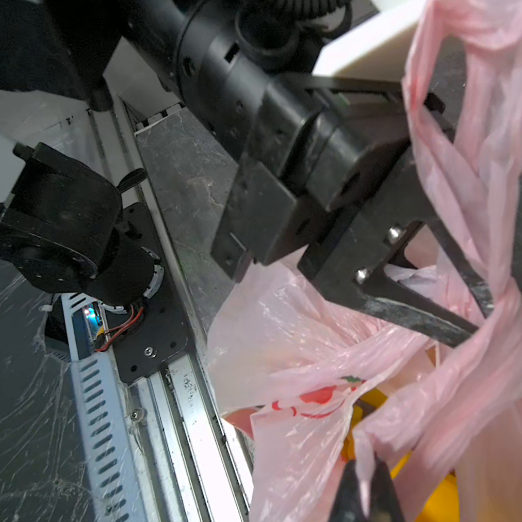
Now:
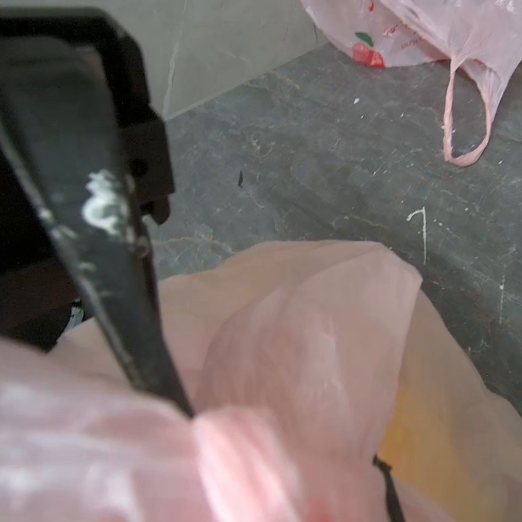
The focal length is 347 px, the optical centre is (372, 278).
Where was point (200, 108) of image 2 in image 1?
hidden
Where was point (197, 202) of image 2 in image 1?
hidden
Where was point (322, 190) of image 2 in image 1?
hidden
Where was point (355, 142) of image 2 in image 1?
hidden
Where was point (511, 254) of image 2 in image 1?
out of view
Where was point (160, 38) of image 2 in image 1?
hidden
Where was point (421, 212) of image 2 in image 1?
hidden
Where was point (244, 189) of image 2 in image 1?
hidden
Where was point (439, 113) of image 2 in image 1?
hidden
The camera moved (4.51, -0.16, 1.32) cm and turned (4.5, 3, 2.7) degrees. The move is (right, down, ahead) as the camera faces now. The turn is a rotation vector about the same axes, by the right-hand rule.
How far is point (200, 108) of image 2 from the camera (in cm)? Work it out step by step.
Same point in image 1: hidden, so can't triangulate
Depth by eye ~ 49.5 cm
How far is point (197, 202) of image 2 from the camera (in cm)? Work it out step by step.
Same point in image 1: hidden, so can't triangulate
Depth by eye ~ 40.9 cm
